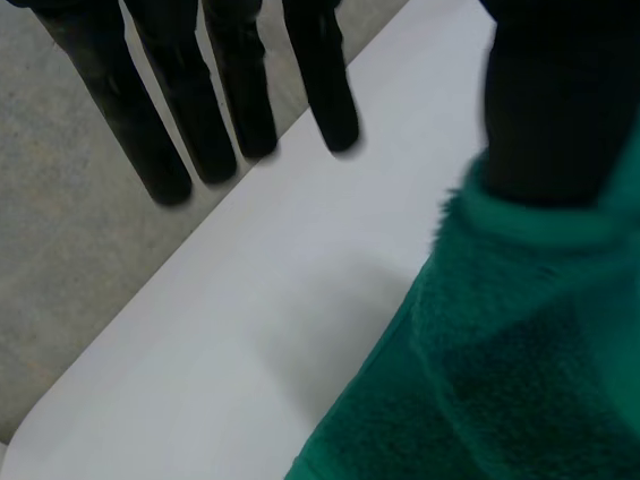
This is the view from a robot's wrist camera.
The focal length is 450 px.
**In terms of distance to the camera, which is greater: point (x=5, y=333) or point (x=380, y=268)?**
point (x=5, y=333)

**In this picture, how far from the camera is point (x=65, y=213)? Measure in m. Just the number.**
0.517

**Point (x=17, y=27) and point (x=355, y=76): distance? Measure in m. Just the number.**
0.388

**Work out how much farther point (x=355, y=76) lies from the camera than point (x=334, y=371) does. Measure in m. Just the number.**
0.339

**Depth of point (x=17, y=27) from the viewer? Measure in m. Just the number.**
0.458

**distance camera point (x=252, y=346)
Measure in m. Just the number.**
0.310

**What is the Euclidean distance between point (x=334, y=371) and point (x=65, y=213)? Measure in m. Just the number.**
0.428

